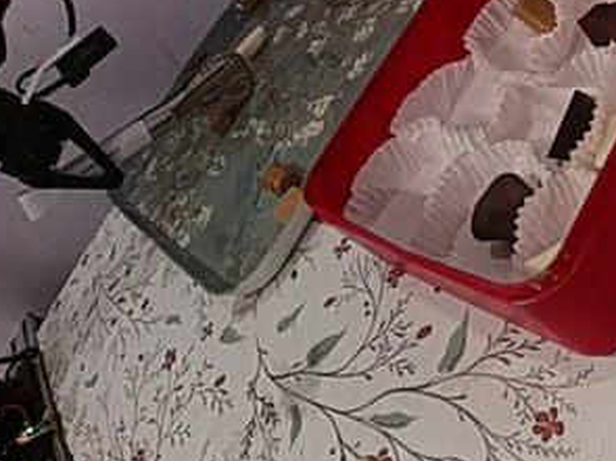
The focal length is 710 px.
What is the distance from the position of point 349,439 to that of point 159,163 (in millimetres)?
483

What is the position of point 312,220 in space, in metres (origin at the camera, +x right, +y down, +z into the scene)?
(0.003, -0.007, 0.463)

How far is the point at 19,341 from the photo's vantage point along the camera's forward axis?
2.765 ft

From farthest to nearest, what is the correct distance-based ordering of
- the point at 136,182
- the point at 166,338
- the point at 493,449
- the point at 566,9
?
the point at 136,182
the point at 166,338
the point at 566,9
the point at 493,449

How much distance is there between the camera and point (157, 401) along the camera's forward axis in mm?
499

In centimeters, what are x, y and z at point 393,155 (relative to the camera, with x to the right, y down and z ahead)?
(4.6, -4.0, 37.7)

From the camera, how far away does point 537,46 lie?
1.094 ft

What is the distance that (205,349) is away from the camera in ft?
1.595

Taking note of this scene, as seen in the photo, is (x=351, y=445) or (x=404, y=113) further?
(x=404, y=113)

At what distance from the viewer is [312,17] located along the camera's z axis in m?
0.643

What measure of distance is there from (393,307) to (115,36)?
0.615 m

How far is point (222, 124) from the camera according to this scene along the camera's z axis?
0.648m

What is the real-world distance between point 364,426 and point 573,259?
0.153 meters

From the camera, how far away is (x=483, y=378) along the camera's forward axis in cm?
29.2

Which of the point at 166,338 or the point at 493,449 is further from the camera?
the point at 166,338

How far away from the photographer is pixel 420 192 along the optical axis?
1.196 ft

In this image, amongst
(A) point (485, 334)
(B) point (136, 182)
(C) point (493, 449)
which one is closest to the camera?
(C) point (493, 449)

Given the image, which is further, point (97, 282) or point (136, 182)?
point (136, 182)

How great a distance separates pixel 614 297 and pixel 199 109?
0.508 meters

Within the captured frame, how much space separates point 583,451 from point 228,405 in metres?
0.242

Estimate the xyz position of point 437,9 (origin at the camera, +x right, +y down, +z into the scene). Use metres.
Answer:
(0.071, -0.124, 0.381)

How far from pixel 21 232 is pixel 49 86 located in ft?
1.079

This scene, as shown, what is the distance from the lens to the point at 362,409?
33.9 centimetres
